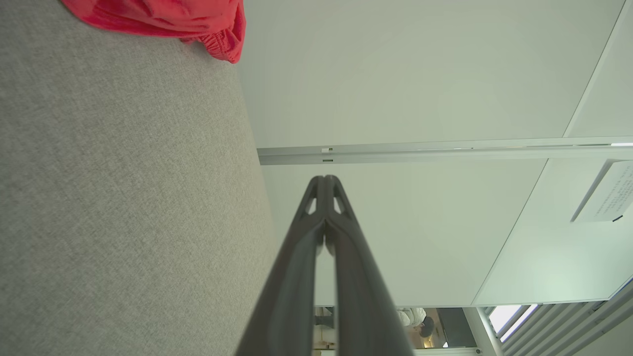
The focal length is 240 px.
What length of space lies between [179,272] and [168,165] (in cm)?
10.0

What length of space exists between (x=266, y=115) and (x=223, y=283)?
1.777ft

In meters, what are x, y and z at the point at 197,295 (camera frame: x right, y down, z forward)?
(-0.123, 0.129, 0.241)

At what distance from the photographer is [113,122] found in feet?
0.513

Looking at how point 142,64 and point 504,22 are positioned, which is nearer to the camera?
point 142,64

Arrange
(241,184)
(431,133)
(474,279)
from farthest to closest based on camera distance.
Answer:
(474,279) → (431,133) → (241,184)

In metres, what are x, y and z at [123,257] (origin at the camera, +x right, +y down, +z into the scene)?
(-0.135, 0.062, 0.162)

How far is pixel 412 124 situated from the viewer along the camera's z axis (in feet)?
2.355

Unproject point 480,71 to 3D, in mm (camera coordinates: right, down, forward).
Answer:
(424, -255, 614)

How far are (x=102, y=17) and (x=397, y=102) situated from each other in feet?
2.165

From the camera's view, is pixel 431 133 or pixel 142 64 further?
pixel 431 133

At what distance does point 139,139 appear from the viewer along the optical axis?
177 mm

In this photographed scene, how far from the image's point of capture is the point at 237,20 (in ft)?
0.828

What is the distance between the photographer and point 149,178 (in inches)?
7.29

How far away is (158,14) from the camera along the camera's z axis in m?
0.144

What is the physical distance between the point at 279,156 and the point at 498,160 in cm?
71.6

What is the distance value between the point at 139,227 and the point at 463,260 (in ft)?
3.992

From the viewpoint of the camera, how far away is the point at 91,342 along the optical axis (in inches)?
5.46

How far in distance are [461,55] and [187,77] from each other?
0.641 metres

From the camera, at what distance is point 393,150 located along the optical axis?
0.772 m

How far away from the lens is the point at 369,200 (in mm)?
895

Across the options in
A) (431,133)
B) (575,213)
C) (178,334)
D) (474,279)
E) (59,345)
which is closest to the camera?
(59,345)

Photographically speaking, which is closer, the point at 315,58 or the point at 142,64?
the point at 142,64
